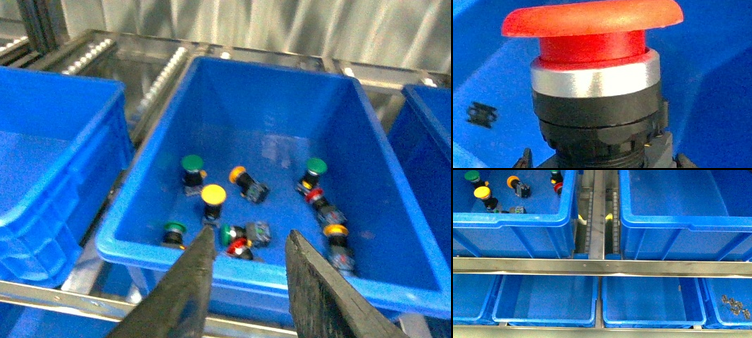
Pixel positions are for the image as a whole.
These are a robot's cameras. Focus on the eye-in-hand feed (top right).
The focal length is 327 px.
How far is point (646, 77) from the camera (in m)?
0.072
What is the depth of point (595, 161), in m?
0.075
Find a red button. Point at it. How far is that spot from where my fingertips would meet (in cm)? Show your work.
Where the fingertips would meet: at (598, 167), depth ≈ 10.0 cm
Red button: at (593, 25), depth ≈ 6.4 cm
Ahead = object depth − fingertip depth = 6.4 − 10.0 = -3.6 cm
Right of the fingertips ≈ -0.4 cm
Down from the fingertips ≈ -3.6 cm
Straight-line distance = √(ahead² + right² + down²) = √((-3.6)² + (-0.4)² + (-3.6)²) = 5.1 cm
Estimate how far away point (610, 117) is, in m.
0.070
